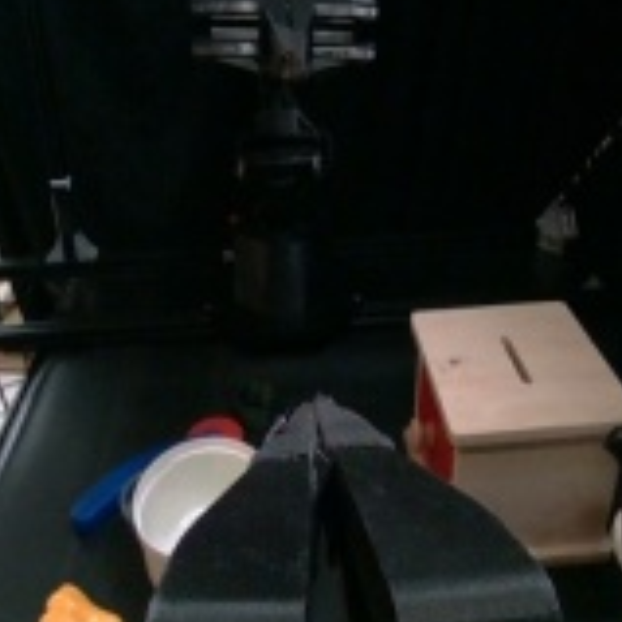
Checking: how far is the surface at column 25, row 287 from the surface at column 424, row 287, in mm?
609
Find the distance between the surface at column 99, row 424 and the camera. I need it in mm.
698
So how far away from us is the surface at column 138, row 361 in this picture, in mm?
801
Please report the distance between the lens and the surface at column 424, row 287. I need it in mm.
945
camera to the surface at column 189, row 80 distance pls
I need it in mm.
852
